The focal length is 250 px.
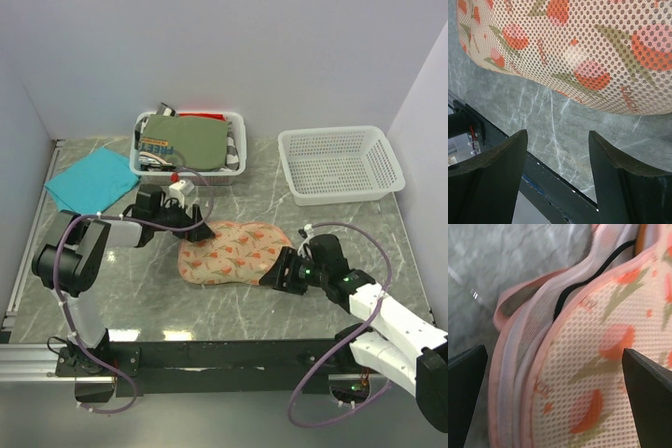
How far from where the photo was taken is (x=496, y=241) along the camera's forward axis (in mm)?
176

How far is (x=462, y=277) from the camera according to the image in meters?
0.161

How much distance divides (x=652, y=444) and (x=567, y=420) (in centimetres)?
5.5

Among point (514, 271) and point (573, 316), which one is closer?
point (573, 316)

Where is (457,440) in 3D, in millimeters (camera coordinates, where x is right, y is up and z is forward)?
(-47, -48, 115)

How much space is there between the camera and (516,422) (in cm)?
13.1

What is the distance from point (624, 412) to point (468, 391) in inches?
3.84

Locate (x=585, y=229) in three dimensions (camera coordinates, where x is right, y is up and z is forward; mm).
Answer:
(24, 99, 224)

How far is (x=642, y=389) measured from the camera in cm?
11.5

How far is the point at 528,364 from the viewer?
134 millimetres

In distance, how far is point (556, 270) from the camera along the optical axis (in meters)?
0.203

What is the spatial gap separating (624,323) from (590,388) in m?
0.047

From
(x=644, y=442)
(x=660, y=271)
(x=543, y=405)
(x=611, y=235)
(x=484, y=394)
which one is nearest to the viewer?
(x=644, y=442)

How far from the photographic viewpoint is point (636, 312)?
0.165 metres

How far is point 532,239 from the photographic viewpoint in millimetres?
192

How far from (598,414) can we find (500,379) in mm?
66

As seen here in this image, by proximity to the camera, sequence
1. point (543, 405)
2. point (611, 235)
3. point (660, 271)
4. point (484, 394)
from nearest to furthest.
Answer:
point (543, 405) < point (484, 394) < point (660, 271) < point (611, 235)

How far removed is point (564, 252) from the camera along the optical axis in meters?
0.209

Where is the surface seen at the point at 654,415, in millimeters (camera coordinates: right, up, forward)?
(38, -32, 99)

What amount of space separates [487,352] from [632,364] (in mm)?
94

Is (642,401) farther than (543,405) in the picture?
No

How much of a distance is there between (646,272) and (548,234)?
0.087 metres

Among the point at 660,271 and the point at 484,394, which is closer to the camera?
the point at 484,394
